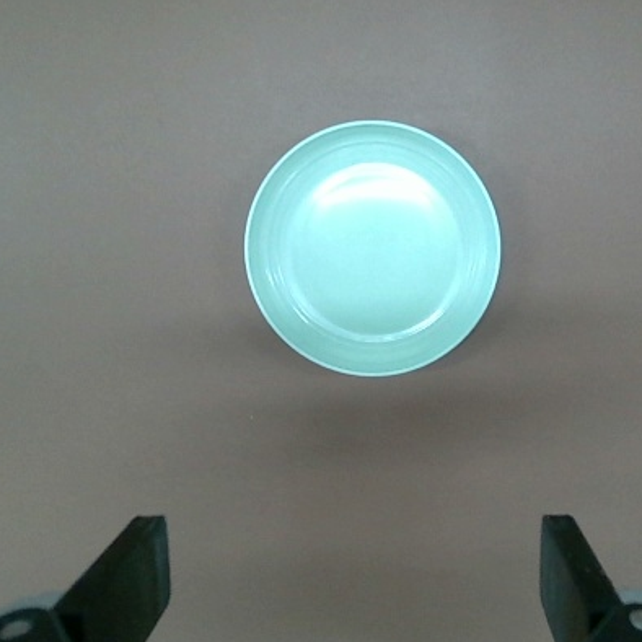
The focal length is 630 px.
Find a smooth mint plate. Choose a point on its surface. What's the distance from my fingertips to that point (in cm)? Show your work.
Where the fingertips would meet: pixel (356, 529), depth ~ 16.4 cm
Smooth mint plate: pixel (375, 230), depth ~ 50.4 cm
Ahead = object depth - fingertip depth = 50.4 - 16.4 = 34.0 cm
Right of the fingertips ~ -0.6 cm
Down from the fingertips ~ -11.0 cm
Straight-line distance = sqrt(ahead**2 + right**2 + down**2) = sqrt(34.0**2 + (-0.6)**2 + (-11.0)**2) = 35.7 cm
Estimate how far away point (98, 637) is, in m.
0.117
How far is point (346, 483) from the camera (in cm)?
53.6
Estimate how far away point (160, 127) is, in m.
0.501
